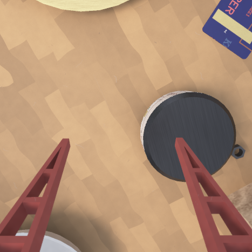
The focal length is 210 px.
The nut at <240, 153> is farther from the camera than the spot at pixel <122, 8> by 3.2 cm.
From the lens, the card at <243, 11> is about 20.2 cm away.
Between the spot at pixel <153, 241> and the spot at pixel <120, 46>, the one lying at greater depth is the spot at pixel <153, 241>.
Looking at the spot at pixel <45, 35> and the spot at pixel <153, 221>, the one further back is the spot at pixel <153, 221>.
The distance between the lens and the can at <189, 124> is 18.8 cm.
